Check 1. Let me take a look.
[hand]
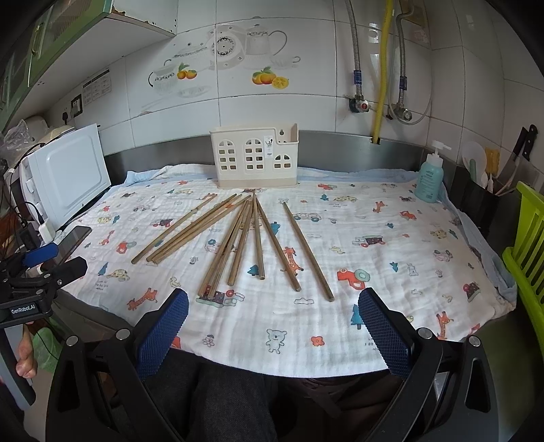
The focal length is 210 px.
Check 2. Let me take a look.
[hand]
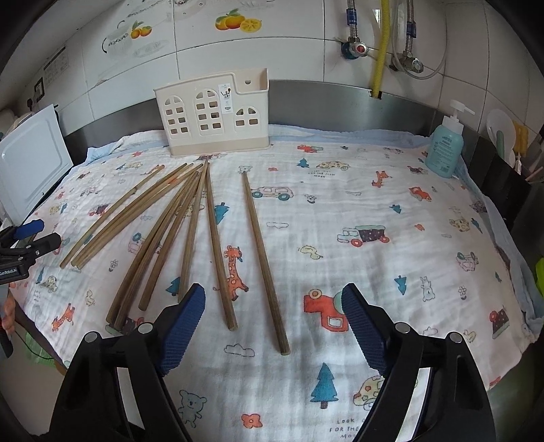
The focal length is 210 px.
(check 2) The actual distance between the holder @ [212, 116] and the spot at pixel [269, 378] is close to 351 mm.
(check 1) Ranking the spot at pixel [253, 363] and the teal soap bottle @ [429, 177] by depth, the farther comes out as the teal soap bottle @ [429, 177].
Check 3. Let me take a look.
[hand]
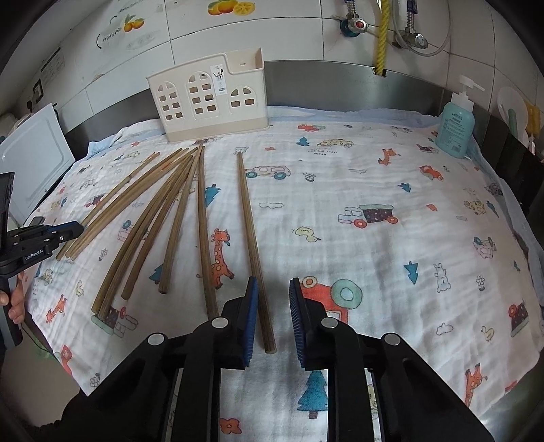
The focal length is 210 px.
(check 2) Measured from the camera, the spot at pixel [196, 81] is 246 mm away.
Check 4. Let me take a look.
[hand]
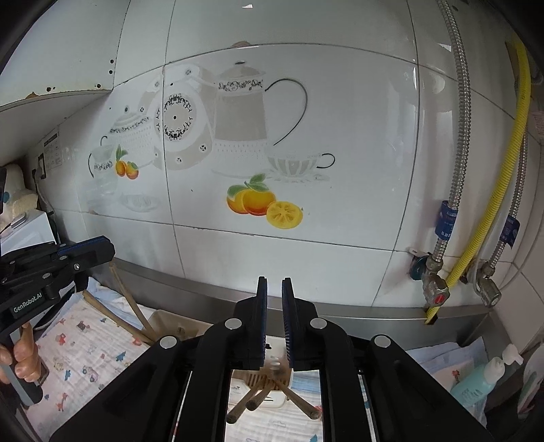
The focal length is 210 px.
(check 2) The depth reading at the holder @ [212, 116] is 295 mm.
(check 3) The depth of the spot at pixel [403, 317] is 110 mm.
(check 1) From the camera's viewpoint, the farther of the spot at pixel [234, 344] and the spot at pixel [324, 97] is the spot at pixel [324, 97].
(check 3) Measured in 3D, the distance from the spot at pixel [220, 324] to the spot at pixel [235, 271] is 75 mm.
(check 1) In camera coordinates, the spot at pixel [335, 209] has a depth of 393 mm.
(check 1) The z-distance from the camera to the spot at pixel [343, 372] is 157 mm.
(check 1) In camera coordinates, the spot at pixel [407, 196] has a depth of 445 mm.
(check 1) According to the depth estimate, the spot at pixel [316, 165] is 572 mm from the camera.
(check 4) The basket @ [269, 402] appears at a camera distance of 223 mm.
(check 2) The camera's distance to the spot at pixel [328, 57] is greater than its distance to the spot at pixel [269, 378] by 211 mm.
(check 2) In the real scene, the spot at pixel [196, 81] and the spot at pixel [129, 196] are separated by 206 mm, point to point.
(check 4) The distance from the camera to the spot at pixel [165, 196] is 288 mm.
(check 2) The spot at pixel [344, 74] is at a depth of 349 mm.
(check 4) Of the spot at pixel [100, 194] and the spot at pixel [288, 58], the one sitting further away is the spot at pixel [100, 194].
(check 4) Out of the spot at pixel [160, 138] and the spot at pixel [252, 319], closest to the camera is the spot at pixel [252, 319].
